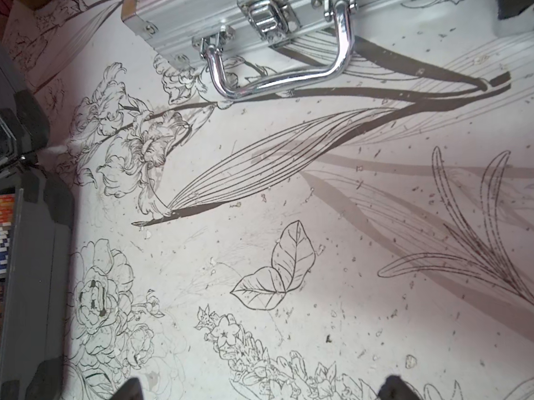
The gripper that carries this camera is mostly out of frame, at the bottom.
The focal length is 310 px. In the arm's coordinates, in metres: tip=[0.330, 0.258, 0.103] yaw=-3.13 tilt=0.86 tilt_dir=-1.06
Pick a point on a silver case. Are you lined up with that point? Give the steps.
Silver case: at (186, 14)
Where the gripper would land if it went straight down: (342, 358)
Error right in the picture ≈ -0.081 m
Error up in the picture ≈ 0.209 m
Picture right, in the arm's axes = (cos(yaw), sin(yaw)) = (cos(-3.13), sin(-3.13)) = (-1.000, -0.012)
Picture up, in the arm's axes = (-sin(yaw), cos(yaw)) = (0.012, -1.000)
Move = error right * picture right + error up * picture up = -0.081 * (-1.000, -0.012) + 0.209 * (0.012, -1.000) = (0.084, -0.208) m
Goal = tip + move = (0.330, 0.258) + (0.084, -0.208) = (0.414, 0.050) m
Distance to move = sqrt(0.084^2 + (-0.208)^2) = 0.224 m
Lined up (within 0.02 m)? 0.224 >= 0.02, so no
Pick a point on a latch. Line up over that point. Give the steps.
Latch: at (267, 10)
Where the gripper would land if it went straight down: (342, 358)
Error right in the picture ≈ -0.025 m
Error up in the picture ≈ 0.195 m
Picture right, in the arm's axes = (cos(yaw), sin(yaw)) = (cos(-3.13), sin(-3.13)) = (-1.000, -0.012)
Picture up, in the arm's axes = (-sin(yaw), cos(yaw)) = (0.012, -1.000)
Move = error right * picture right + error up * picture up = -0.025 * (-1.000, -0.012) + 0.195 * (0.012, -1.000) = (0.027, -0.195) m
Goal = tip + move = (0.330, 0.258) + (0.027, -0.195) = (0.357, 0.063) m
Distance to move = sqrt(0.027^2 + (-0.195)^2) = 0.197 m
Already lined up (within 0.02 m)? 0.197 >= 0.02, so no
